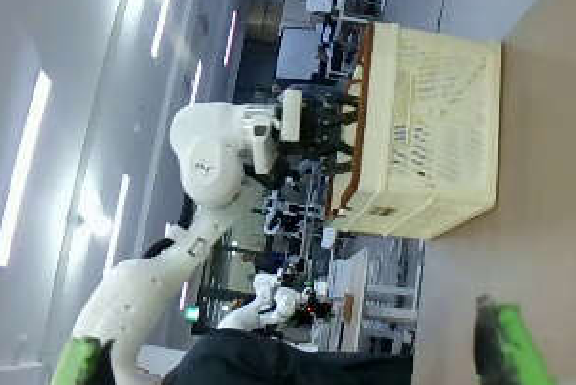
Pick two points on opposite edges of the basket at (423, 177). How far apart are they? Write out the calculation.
Real size ≈ 19.5 cm
Opposite edges: (360, 126), (496, 149)
Apparent size = √((496 − 360)² + (149 − 126)²) = 138 px
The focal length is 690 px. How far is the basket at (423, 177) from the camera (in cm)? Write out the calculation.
Depth = focal length × real size ÷ apparent size = 690 × 19.5 ÷ 138 = 97.5 cm
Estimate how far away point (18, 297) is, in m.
3.60
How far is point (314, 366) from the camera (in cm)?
204.3
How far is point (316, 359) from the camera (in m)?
2.07
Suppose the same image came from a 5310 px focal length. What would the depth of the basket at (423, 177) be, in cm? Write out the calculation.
Depth = focal length × real size ÷ apparent size = 5310 × 19.5 ÷ 138 = 750.3 cm
